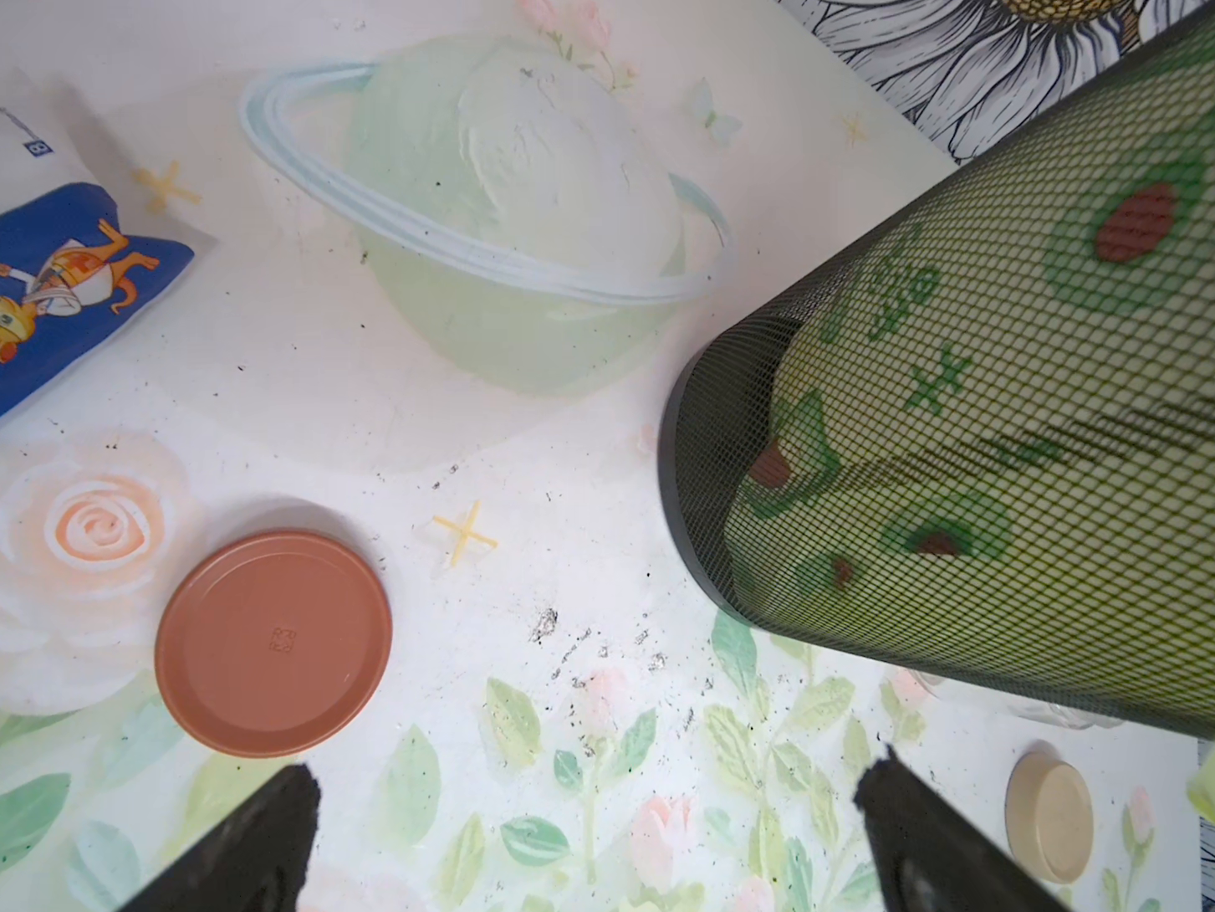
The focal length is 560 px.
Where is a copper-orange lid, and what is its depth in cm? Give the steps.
Position in the image: (273, 648)
Opposite edges: (196, 567), (350, 721)
Span in pixels = √((350 - 196)² + (721 - 567)²) = 218 px
Real span ≈ 7.9 cm
Depth = focal length × real span / span in pixels = 560 × 7.9 / 218 = 20.3 cm
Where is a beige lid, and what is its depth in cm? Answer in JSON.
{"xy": [1047, 807], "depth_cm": 42.1}
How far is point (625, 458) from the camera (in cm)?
31.6
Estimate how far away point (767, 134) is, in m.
0.41
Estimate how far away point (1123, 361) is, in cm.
12.9
